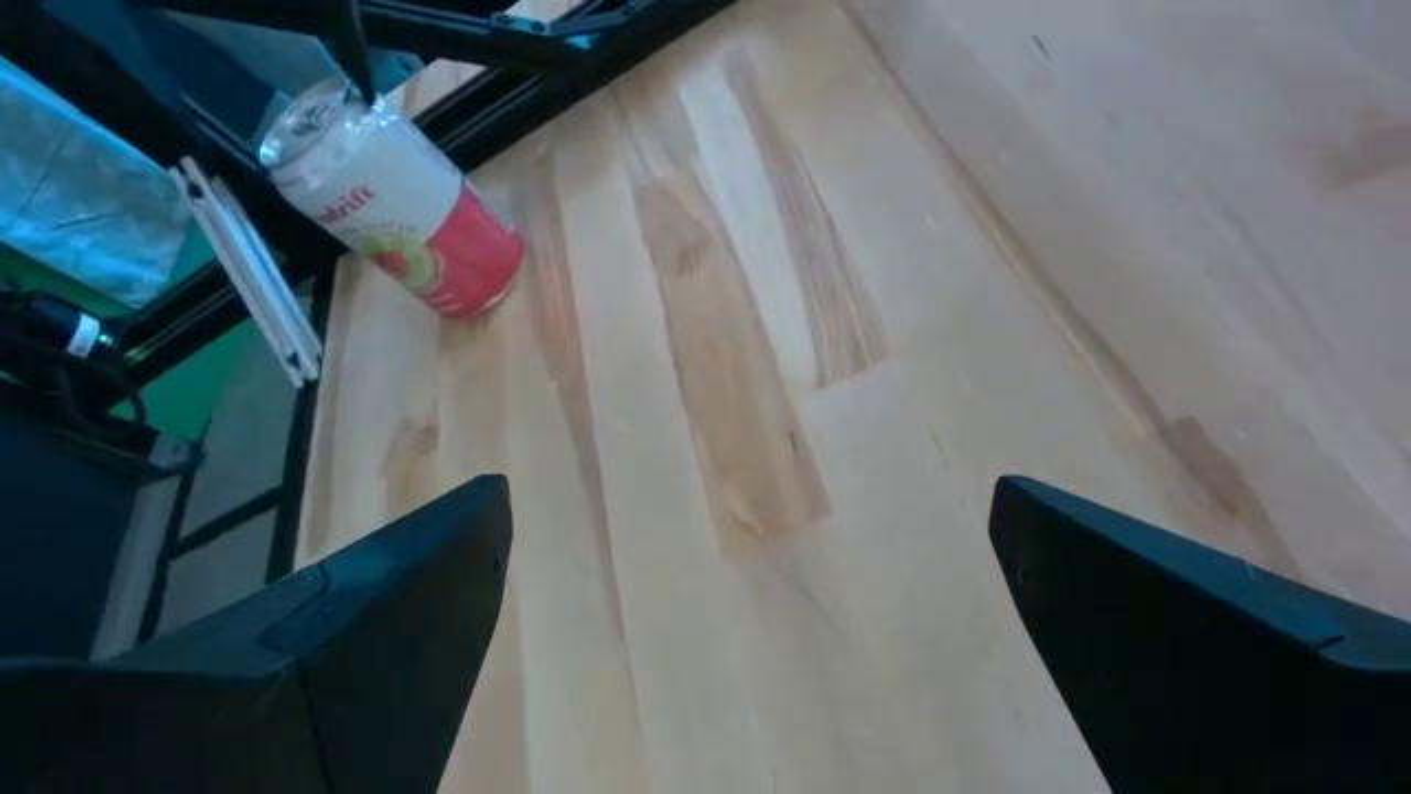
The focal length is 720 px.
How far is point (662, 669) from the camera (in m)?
0.251
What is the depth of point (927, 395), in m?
0.254
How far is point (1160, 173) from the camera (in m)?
0.253
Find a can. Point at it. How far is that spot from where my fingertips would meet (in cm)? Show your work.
Where the fingertips would meet: at (772, 516), depth ≈ 10.9 cm
Can: at (360, 173), depth ≈ 31.6 cm
Forward = object depth - fingertip depth = 31.6 - 10.9 = 20.7 cm
Right of the fingertips ≈ -16.2 cm
Down from the fingertips ≈ -11.6 cm
Total distance = sqrt(forward^2 + right^2 + down^2) = sqrt(20.7^2 + (-16.2)^2 + (-11.6)^2) = 28.7 cm
